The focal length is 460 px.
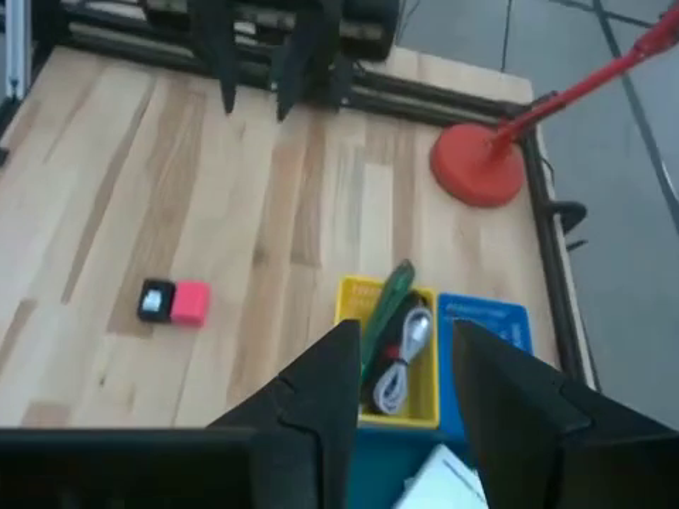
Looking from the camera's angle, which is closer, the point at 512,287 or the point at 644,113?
the point at 512,287

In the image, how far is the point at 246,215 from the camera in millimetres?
590

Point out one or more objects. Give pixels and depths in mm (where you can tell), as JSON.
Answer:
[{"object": "red-pink block", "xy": [180, 303], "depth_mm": 484}, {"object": "yellow basket", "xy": [389, 381], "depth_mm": 476}, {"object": "blue perforated lid", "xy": [487, 324]}, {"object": "wooden table", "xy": [79, 212], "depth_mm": 546}, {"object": "white packet", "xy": [443, 478], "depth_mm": 446}]

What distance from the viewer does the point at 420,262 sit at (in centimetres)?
61.1

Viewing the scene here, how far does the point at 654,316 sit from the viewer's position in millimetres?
1843

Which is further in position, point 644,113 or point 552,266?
point 644,113

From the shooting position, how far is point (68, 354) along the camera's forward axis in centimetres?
46.8

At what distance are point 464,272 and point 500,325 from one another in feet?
0.300

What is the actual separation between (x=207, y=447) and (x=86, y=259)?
1.810 ft

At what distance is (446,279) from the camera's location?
60.5 centimetres

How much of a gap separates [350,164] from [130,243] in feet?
1.010

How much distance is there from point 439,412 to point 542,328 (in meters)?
0.216

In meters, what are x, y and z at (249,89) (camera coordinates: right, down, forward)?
(-0.133, -0.247, 0.699)

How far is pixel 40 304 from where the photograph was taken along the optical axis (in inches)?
19.15

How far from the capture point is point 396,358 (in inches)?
19.29

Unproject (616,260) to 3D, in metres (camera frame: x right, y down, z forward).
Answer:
(1.212, 0.028, 1.950)

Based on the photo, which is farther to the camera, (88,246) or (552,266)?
(552,266)

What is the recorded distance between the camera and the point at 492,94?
80.6 centimetres
